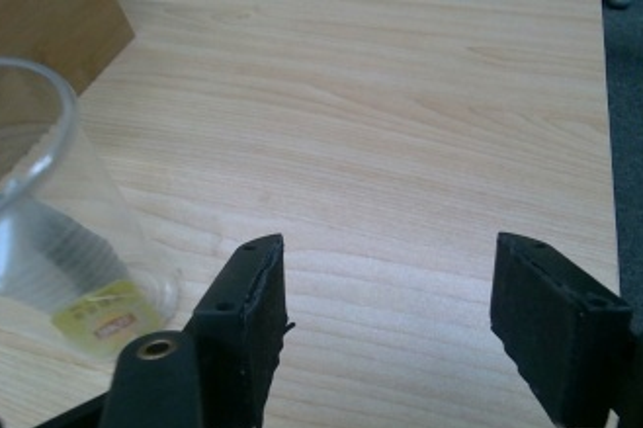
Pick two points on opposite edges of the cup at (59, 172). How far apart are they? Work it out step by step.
True span ≈ 7.6 cm
Endpoints: (59, 77), (59, 335)
Apparent span = 335 − 77 = 258 px
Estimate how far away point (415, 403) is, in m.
0.154
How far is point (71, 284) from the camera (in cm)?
11.7
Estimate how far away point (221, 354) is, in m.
0.070
